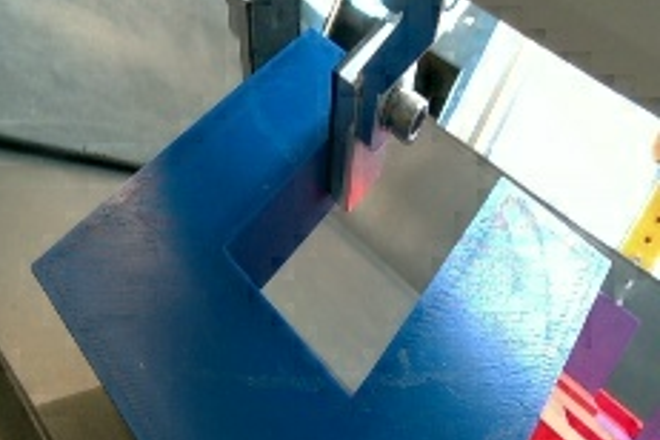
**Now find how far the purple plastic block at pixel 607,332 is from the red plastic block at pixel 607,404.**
6.7 cm

